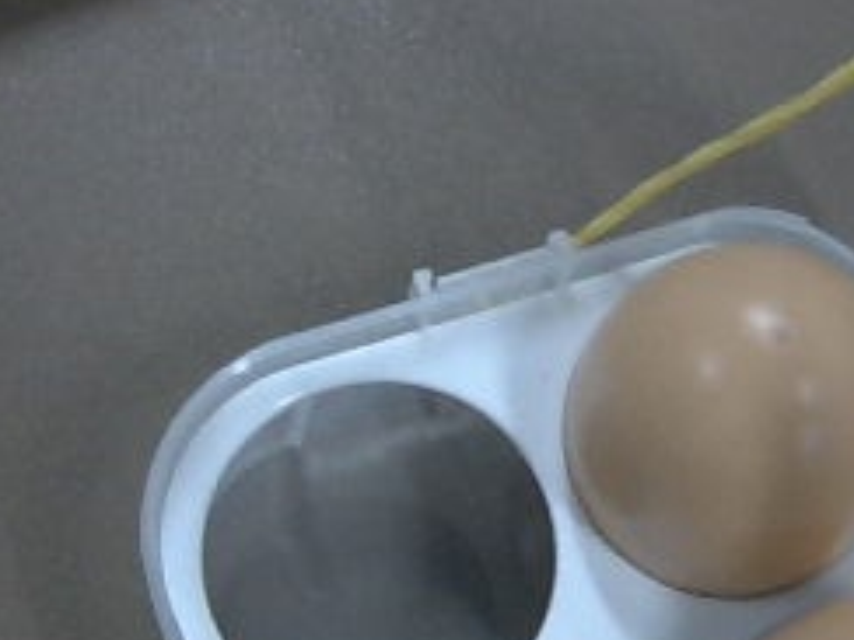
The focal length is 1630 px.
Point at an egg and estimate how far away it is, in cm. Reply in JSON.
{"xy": [743, 382], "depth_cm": 18.6}
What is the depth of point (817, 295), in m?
0.192
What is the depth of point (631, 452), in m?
0.192
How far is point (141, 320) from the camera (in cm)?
23.1
